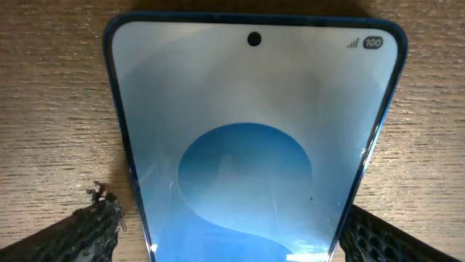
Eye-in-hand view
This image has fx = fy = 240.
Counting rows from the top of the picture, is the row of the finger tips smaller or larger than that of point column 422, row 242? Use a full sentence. The row number is smaller for the finger tips.
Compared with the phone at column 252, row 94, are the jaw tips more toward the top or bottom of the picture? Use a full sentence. The jaw tips are nearer the bottom of the picture than the phone at column 252, row 94.
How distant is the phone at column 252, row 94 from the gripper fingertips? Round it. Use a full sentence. The Euclidean distance from the gripper fingertips to the phone at column 252, row 94 is 2 in.
